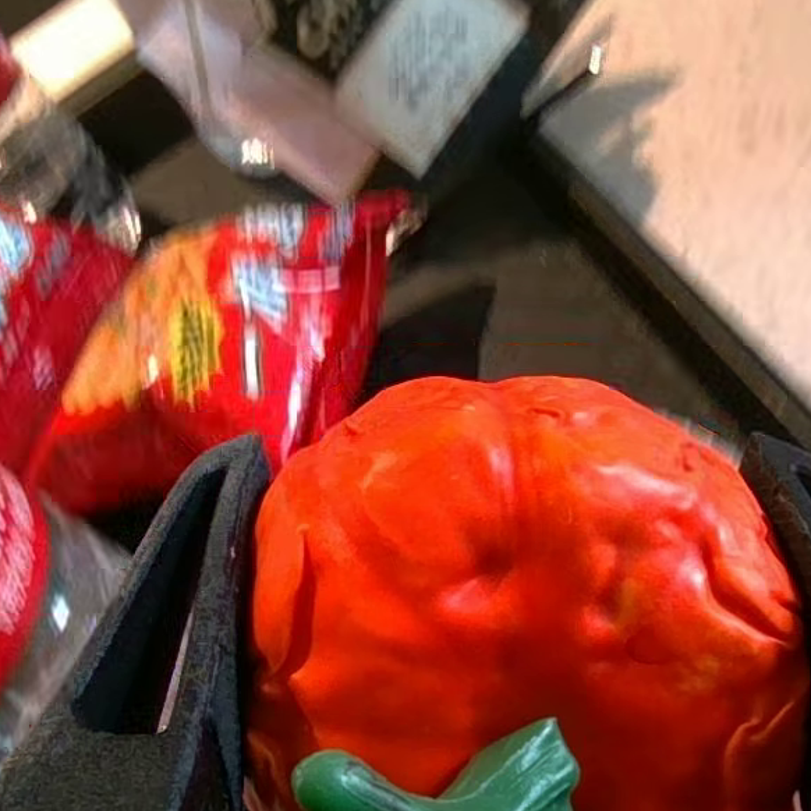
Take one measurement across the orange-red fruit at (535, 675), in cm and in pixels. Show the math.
Actual span ~ 5.3 cm
Opposite edges: (251, 675), (808, 675)
Span in the image = 808 - 251 = 557 px
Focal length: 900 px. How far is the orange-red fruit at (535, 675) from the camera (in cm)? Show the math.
Distance from the camera = focal length * actual span / span in the image = 900 * 5.3 / 557 = 8.6 cm
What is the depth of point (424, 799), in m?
0.078
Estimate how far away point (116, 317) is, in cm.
23.5
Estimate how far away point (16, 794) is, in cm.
6.6
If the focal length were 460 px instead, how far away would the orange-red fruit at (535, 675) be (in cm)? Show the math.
Distance from the camera = focal length * actual span / span in the image = 460 * 5.3 / 557 = 4.4 cm
